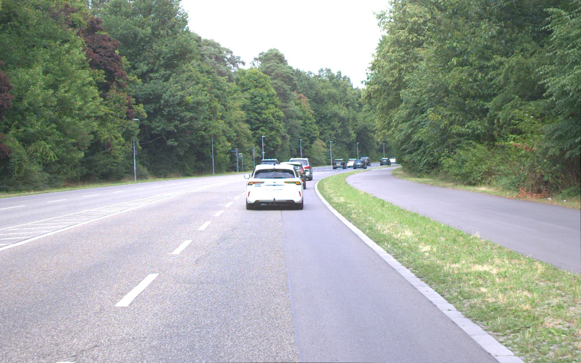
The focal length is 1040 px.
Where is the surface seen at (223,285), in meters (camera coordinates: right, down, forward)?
(-0.77, 1.28, 12.39)

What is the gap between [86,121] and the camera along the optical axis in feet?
228

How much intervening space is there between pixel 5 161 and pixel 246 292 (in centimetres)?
4943

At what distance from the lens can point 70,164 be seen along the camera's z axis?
6920 centimetres

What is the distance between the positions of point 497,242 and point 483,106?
93.8 ft

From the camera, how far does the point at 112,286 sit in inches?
490

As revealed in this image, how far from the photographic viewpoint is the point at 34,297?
37.7 feet

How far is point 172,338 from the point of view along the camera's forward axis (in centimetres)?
895

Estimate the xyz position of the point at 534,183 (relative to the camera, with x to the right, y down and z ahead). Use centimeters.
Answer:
(838, 19, 3537)

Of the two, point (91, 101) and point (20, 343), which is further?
point (91, 101)

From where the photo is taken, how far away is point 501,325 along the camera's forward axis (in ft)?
31.2

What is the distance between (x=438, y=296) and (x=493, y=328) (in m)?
2.24

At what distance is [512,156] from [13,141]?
28659mm

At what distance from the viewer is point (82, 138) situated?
6855 centimetres

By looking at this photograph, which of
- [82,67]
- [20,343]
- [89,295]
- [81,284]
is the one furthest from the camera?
[82,67]

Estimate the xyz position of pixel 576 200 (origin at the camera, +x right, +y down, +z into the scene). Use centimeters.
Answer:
(811, 64, 2916)

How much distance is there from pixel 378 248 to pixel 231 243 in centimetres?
272

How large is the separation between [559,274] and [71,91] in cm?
5758

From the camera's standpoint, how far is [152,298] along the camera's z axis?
11329mm

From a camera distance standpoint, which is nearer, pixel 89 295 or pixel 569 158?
pixel 89 295

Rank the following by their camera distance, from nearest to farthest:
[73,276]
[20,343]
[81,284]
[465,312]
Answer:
1. [20,343]
2. [465,312]
3. [81,284]
4. [73,276]

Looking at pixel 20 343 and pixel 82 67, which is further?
pixel 82 67

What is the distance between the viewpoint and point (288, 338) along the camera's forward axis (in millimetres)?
8951
